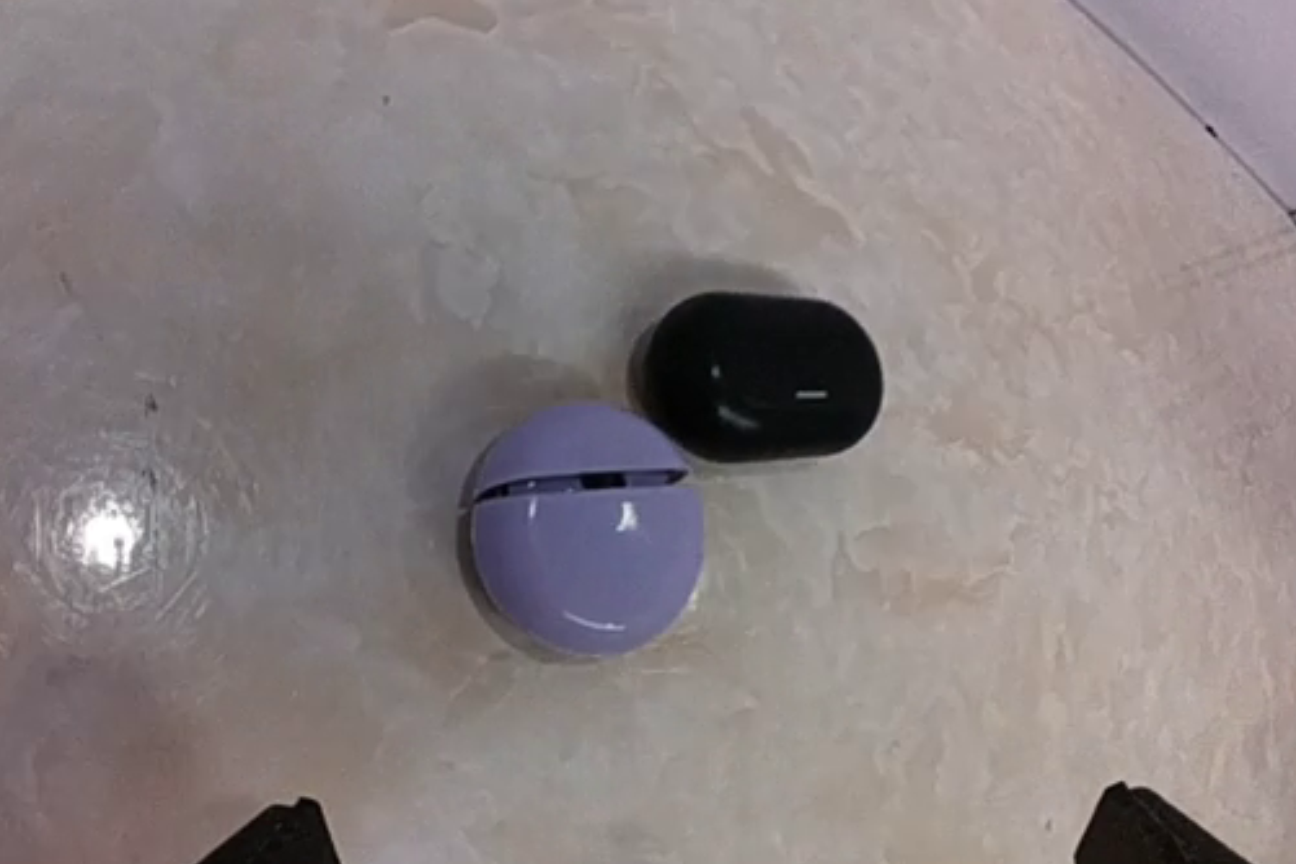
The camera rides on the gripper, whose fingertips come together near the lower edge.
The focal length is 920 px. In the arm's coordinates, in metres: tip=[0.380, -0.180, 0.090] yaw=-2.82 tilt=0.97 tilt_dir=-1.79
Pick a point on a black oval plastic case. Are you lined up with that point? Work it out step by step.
Black oval plastic case: pixel (748, 378)
Where the gripper would land if lowered vertically: (438, 795)
Gap right in the picture ≈ 0.058 m
Gap up in the picture ≈ 0.087 m
Picture right, in the arm's axes = (cos(yaw), sin(yaw)) = (cos(-2.82), sin(-2.82)) = (-0.949, -0.316)
Picture up, in the arm's axes = (-sin(yaw), cos(yaw)) = (0.316, -0.949)
Move = gap right × picture right + gap up × picture up = 0.058 × (-0.949, -0.316) + 0.087 × (0.316, -0.949) = (-0.028, -0.101) m
New position = tip + move = (0.380, -0.180) + (-0.028, -0.101) = (0.352, -0.281) m
Distance to move = √((-0.028)² + (-0.101)²) = 0.105 m
Lined up (within 0.02 m)? 0.105 ≥ 0.02, so no
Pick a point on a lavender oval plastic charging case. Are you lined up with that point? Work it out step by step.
Lavender oval plastic charging case: pixel (585, 523)
Where the gripper would land if lowered vertically: (438, 795)
Gap right in the picture ≈ 0.019 m
Gap up in the picture ≈ 0.052 m
Picture right, in the arm's axes = (cos(yaw), sin(yaw)) = (cos(-2.82), sin(-2.82)) = (-0.949, -0.316)
Picture up, in the arm's axes = (-sin(yaw), cos(yaw)) = (0.316, -0.949)
Move = gap right × picture right + gap up × picture up = 0.019 × (-0.949, -0.316) + 0.052 × (0.316, -0.949) = (-0.002, -0.055) m
New position = tip + move = (0.380, -0.180) + (-0.002, -0.055) = (0.378, -0.235) m
Distance to move = √((-0.002)² + (-0.055)²) = 0.055 m
Lined up (within 0.02 m)? 0.055 ≥ 0.02, so no
